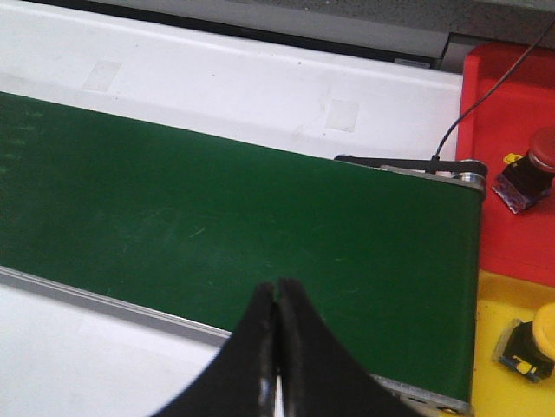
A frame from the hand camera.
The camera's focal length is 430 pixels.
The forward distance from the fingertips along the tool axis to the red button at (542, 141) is 22.9 cm.
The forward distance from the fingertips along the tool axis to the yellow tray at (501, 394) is 14.7 cm.
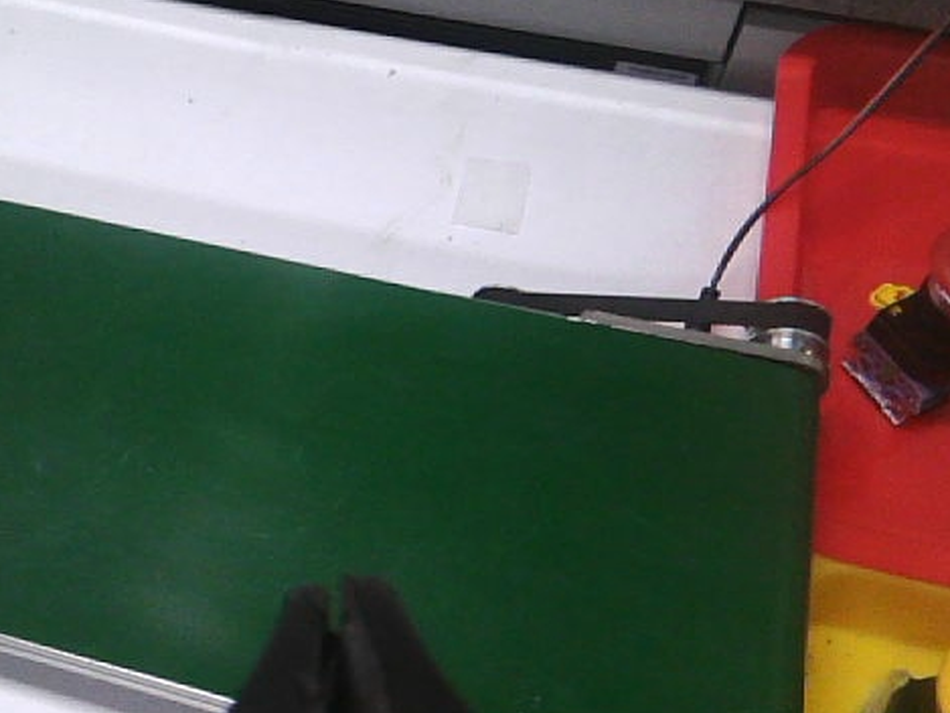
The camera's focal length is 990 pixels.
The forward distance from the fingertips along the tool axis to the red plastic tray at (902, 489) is 23.7 cm.
